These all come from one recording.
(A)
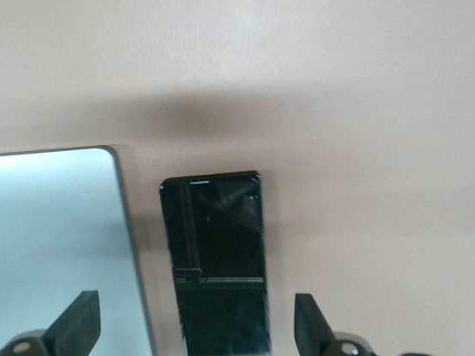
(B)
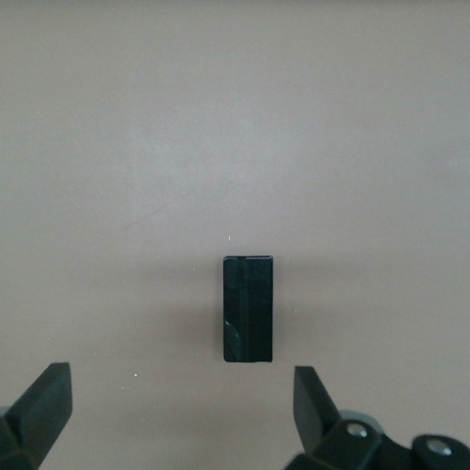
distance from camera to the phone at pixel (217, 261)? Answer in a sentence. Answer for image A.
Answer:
The camera sees the phone at pixel (217, 261) at a depth of 9.3 in.
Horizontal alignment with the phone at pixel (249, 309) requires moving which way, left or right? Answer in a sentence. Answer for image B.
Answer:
Aligning the TCP with the phone at pixel (249, 309) requires a shift to the right.
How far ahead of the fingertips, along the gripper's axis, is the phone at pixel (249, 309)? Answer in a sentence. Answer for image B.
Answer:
Projected onto the approach axis, the distance from the fingertips to the phone at pixel (249, 309) comes to 14.7 in.
